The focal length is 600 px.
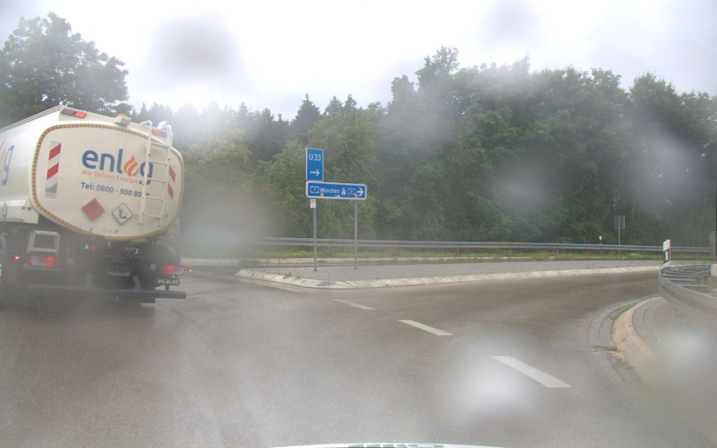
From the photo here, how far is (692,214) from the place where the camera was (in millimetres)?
48188

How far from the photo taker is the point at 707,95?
160 ft

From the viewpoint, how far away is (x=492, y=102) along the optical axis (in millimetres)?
39470

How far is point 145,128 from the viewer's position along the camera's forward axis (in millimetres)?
9538

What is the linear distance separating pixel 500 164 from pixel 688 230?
63.9 feet

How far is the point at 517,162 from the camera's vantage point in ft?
129

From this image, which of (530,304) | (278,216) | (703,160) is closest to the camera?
(530,304)

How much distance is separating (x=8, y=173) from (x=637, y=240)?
44.9 meters

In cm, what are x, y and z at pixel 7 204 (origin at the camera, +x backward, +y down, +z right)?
(-855, -22, -506)

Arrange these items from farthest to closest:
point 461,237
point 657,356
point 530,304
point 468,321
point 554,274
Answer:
1. point 461,237
2. point 554,274
3. point 530,304
4. point 468,321
5. point 657,356

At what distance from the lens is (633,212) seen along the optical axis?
44.5 meters

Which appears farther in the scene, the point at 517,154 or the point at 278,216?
the point at 517,154

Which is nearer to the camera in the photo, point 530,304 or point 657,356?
point 657,356

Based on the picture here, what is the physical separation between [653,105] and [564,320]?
36.0 m

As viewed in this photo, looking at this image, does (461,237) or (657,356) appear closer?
(657,356)

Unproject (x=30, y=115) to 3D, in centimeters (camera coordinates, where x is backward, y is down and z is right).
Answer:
(-858, -143, -475)

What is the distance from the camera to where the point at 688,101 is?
48055 millimetres

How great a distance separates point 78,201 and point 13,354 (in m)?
2.21

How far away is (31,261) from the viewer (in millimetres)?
8050

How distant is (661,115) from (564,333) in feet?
126

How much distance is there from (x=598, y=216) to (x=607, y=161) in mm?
4004

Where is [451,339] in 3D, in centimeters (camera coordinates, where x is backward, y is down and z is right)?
(-830, 156, 120)

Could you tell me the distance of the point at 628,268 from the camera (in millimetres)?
25056
